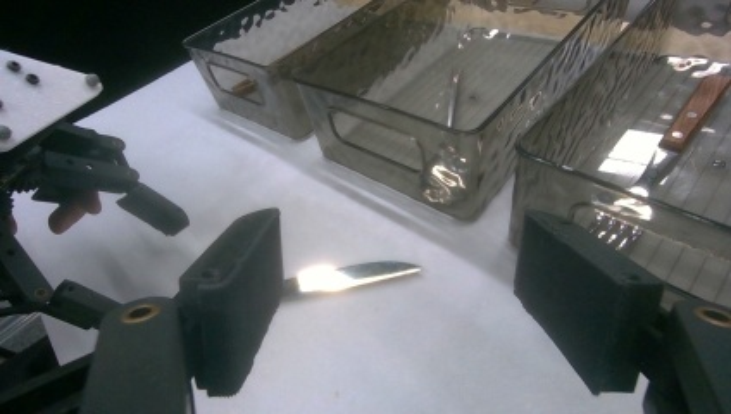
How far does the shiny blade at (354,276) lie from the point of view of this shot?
I'd say 24.1 centimetres.
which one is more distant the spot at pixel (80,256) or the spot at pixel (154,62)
It would be the spot at pixel (154,62).
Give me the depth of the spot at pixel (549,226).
It's roughly 8.8 centimetres from the lens.
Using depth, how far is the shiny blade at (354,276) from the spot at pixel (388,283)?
It comes to 2.3 centimetres.
